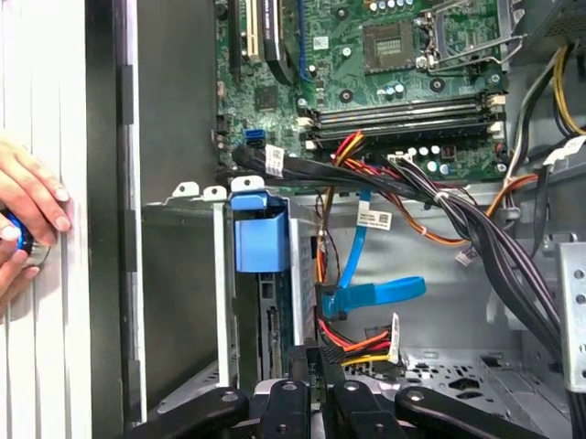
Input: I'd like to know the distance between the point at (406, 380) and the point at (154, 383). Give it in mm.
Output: ~177 mm
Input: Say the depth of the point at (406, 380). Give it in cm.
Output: ~26.7 cm
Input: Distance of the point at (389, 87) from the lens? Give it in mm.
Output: ~305 mm
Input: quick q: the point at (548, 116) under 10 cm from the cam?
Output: no
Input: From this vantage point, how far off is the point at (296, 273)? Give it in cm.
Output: ~18.7 cm
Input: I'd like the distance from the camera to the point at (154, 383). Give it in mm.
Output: ~203 mm
